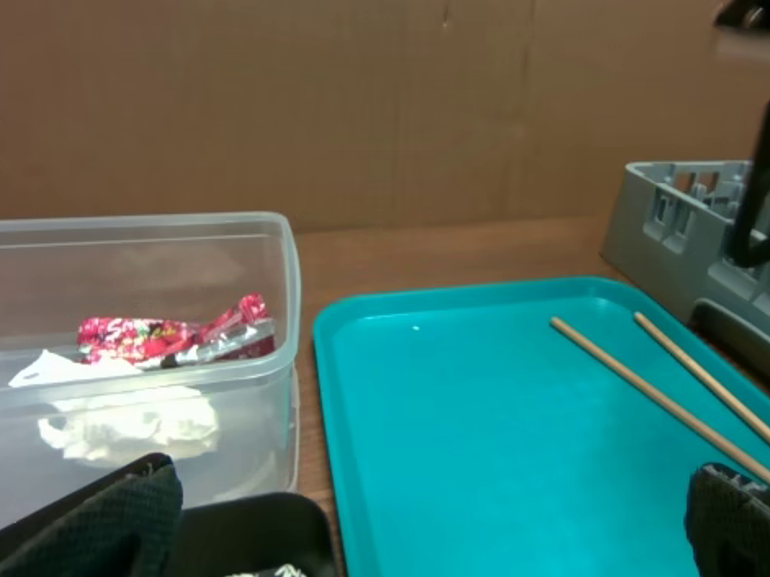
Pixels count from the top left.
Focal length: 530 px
Query: Are the gripper fingertips closer than 10 centimetres to the teal tray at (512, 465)?
Result: No.
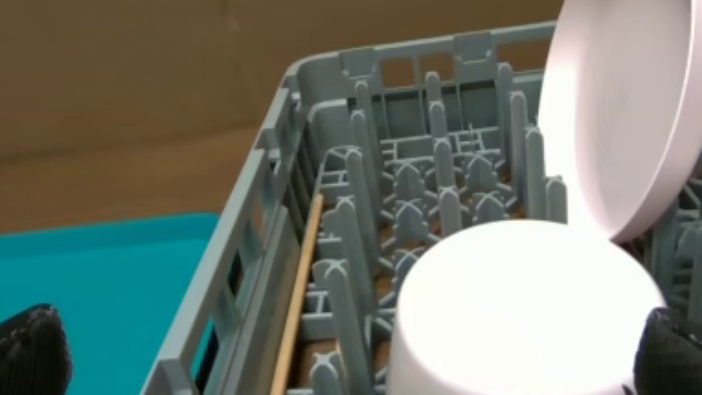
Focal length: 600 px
Query: Are the gripper fingertips closer than 20 centimetres to the white plate at (634, 61)?
Result: No.
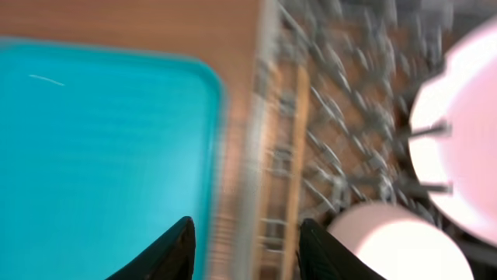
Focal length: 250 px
Query: Are the gripper fingertips closer than 17 centimetres to the white plate at (454, 159)?
Result: No.
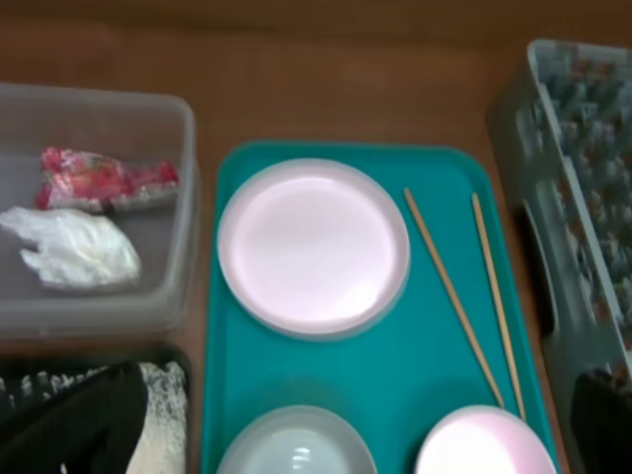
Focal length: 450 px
Query: Are the gripper fingertips closer than 70 centimetres to the white bowl at (312, 238)?
Result: Yes.
